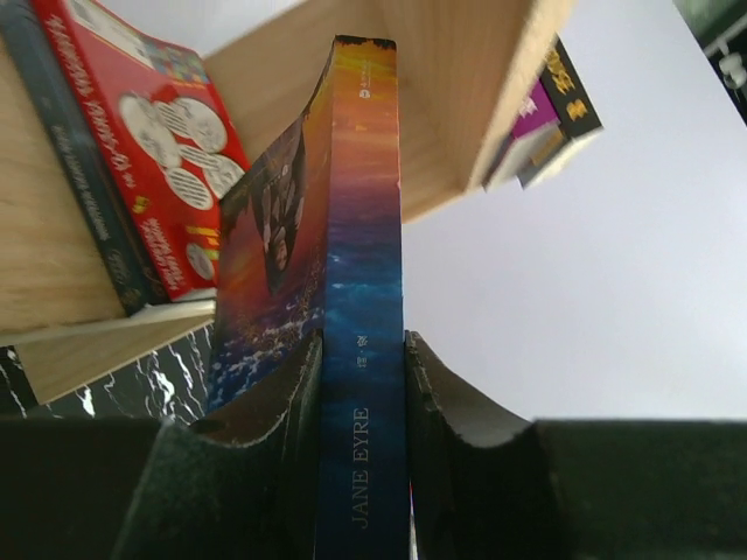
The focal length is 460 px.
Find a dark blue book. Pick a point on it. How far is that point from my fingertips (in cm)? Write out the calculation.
Where the fingertips would meet: pixel (369, 343), depth ≈ 14.9 cm
Dark blue book: pixel (133, 274), depth ≈ 23.4 cm
Forward = object depth - fingertip depth = 23.4 - 14.9 = 8.5 cm
Right of the fingertips ≈ -12.3 cm
Down from the fingertips ≈ -2.4 cm
Total distance = sqrt(forward^2 + right^2 + down^2) = sqrt(8.5^2 + (-12.3)^2 + (-2.4)^2) = 15.1 cm
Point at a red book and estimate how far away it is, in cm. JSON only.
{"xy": [156, 117], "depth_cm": 28.8}
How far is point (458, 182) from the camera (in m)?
0.356
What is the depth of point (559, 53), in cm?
22.1
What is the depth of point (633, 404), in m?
0.723
